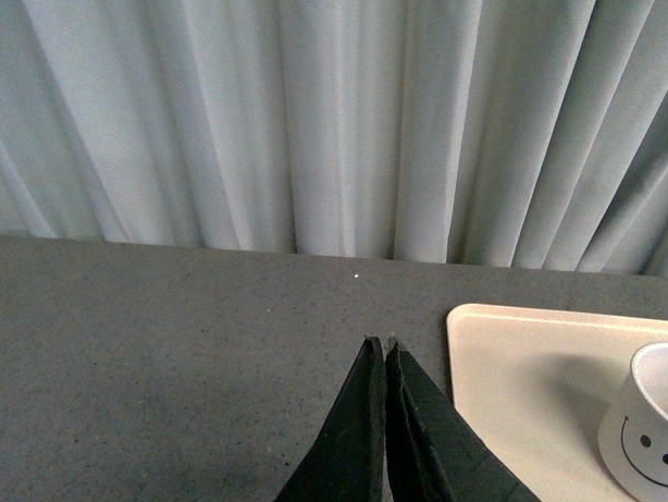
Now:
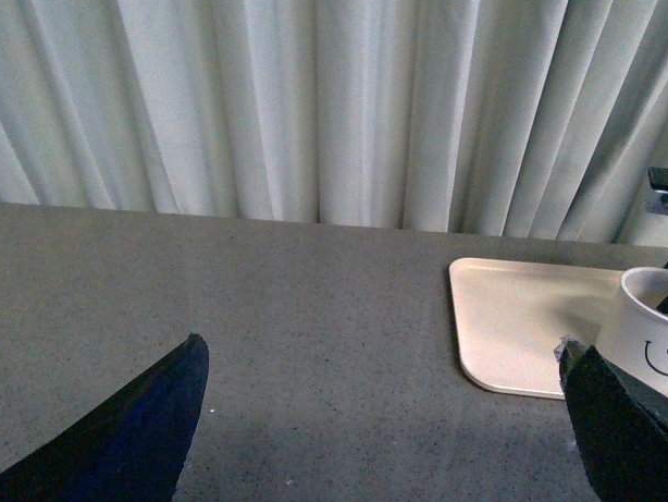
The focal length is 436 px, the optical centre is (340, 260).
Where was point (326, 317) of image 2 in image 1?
[292, 394]
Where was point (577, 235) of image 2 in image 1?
[601, 266]
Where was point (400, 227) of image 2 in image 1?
[391, 256]
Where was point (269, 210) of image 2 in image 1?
[234, 239]
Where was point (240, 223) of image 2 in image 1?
[200, 256]
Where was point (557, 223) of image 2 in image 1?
[578, 252]
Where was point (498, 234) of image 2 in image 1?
[506, 265]
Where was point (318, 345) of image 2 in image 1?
[277, 440]
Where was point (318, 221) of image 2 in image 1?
[294, 250]
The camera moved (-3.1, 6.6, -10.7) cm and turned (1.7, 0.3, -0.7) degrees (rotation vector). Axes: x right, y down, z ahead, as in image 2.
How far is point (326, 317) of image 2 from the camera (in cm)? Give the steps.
Same point in image 1: (292, 394)
Lens distortion: small
Corrected for the turn = (292, 394) rotated by (-1.7, -0.3, 0.7) degrees = (287, 408)
Shift in y = 408 - 317 = 91 px
Pixels from centre = 408 - 260 = 148 px
Depth = (focal length * move down - pixels from centre * move ahead) / shift = (436 * 6.6 - 148 * (-10.7)) / 91 = (2877.6 - (-1583.6)) / 91 = 4461.2 / 91 = 49.0 cm
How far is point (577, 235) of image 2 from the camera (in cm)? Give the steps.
Same point in image 1: (601, 266)
Lens distortion: small
Corrected for the turn = (601, 266) rotated by (-1.7, -0.3, 0.7) degrees = (598, 282)
Shift in y = 282 - 235 = 47 px
Pixels from centre = 282 - 260 = 22 px
Depth = (focal length * move down - pixels from centre * move ahead) / shift = (436 * 6.6 - 22 * (-10.7)) / 47 = (2877.6 - (-235.4)) / 47 = 3113 / 47 = 66.2 cm
